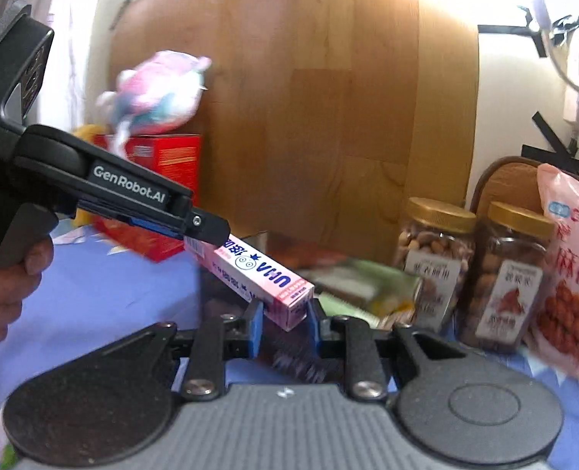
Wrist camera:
Question: What's the distance to the surface at (x=258, y=273) from the camera position? Answer in a sentence.
Answer: In camera coordinates, the surface at (x=258, y=273) has a depth of 6.1 inches.

Question: Depth estimate for the surface at (x=266, y=94), please. Answer in a sentence.
Answer: The scene depth at the surface at (x=266, y=94) is 16.2 inches.

Question: How far does the camera sit from the surface at (x=398, y=182)? Answer in a sentence.
Answer: The camera sees the surface at (x=398, y=182) at a depth of 14.9 inches.

Question: I need to know which of the surface at (x=261, y=19) and the surface at (x=217, y=379) is farther from the camera. Answer in a sentence.
Answer: Between the surface at (x=261, y=19) and the surface at (x=217, y=379), the more distant from the lens is the surface at (x=261, y=19).

Question: The surface at (x=213, y=292) — depth? Answer in a sentence.
Answer: The camera sees the surface at (x=213, y=292) at a depth of 10.4 inches.

Question: How far is the surface at (x=363, y=70) from the surface at (x=261, y=19)? Answer in a sentence.
Answer: The Euclidean distance from the surface at (x=363, y=70) to the surface at (x=261, y=19) measures 7.6 inches.

Question: What's the depth to the surface at (x=363, y=70)? Answer in a sentence.
Answer: The surface at (x=363, y=70) sits 13.3 inches from the camera.

